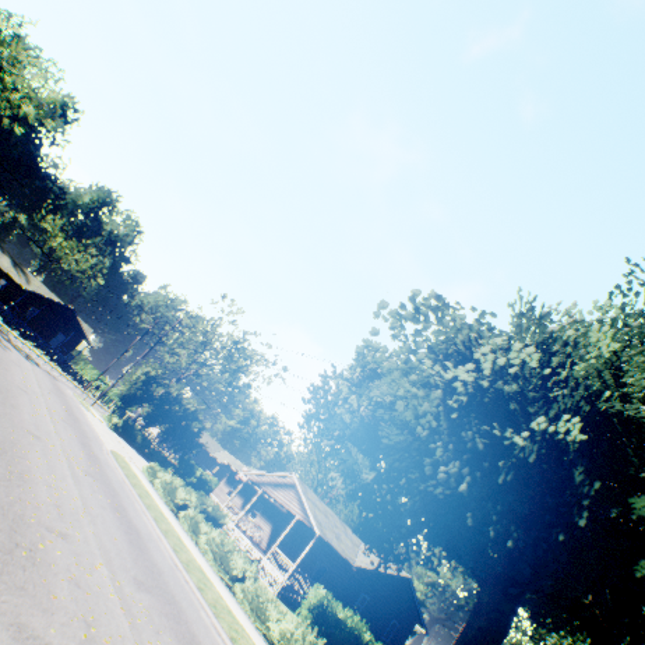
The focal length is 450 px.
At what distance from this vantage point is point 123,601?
30.8 ft

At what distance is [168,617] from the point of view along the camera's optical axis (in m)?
10.5

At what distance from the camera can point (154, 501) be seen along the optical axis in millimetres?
22356

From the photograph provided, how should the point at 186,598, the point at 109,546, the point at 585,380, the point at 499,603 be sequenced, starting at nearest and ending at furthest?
the point at 109,546 → the point at 186,598 → the point at 585,380 → the point at 499,603

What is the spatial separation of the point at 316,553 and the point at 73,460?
2170 centimetres

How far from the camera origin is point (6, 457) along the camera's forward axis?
11.9 meters

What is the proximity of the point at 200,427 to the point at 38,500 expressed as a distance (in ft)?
112

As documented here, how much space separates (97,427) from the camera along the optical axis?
31.3 metres

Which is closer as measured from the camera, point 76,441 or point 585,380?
point 585,380

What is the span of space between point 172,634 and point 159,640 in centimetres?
86

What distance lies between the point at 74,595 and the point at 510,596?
1596 cm

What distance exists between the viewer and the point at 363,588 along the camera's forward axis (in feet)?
100

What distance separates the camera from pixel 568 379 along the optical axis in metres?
14.4

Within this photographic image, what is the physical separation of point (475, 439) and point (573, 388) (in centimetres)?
413

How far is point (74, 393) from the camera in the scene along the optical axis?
132 ft

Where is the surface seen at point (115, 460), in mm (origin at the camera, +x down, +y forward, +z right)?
(7983, 24596, -11844)

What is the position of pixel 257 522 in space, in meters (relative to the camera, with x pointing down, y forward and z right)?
(18.12, 38.31, -5.82)

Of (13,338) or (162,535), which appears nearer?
(162,535)

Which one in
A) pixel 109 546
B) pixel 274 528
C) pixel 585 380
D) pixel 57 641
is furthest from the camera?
pixel 274 528

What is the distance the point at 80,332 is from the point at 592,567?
65.0 m

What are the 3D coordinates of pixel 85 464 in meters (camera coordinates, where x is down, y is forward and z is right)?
(6.22, 18.57, -10.23)

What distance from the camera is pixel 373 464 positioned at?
2074 centimetres

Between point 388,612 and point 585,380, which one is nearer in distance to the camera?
point 585,380
